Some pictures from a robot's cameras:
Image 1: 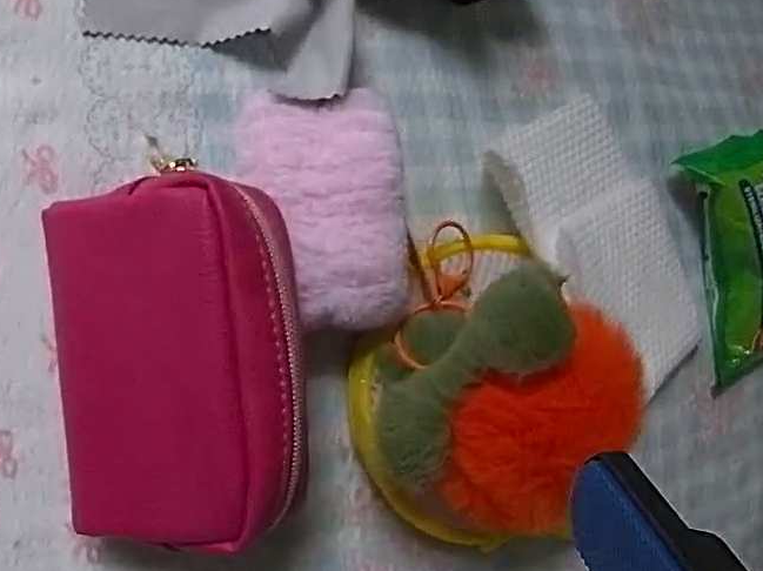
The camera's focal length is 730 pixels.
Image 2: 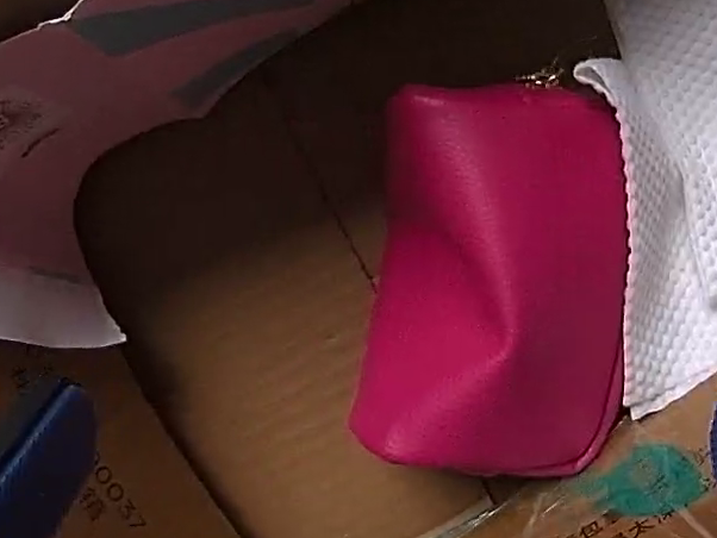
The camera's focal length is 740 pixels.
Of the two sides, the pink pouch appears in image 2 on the right.
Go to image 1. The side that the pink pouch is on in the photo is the left.
